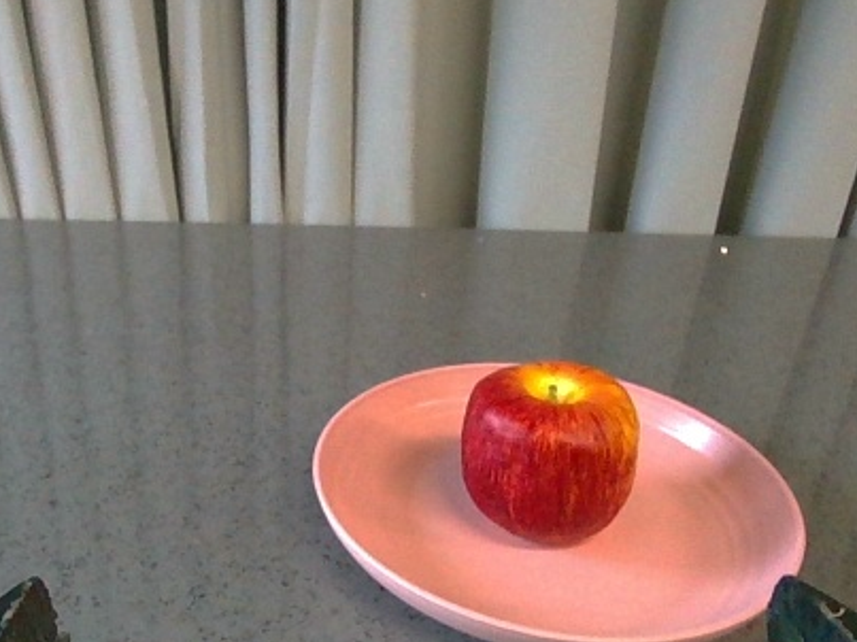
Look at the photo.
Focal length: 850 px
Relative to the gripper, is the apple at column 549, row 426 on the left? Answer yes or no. No.
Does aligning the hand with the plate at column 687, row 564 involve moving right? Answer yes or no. Yes.
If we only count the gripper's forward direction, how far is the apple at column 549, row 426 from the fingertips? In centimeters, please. Around 18.9 centimeters.
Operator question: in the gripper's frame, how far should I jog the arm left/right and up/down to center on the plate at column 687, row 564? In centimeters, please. 13.7 centimeters to the right, then 15.1 centimeters down.
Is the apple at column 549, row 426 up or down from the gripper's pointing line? Down.
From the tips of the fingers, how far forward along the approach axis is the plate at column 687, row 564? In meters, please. Around 0.183 meters.
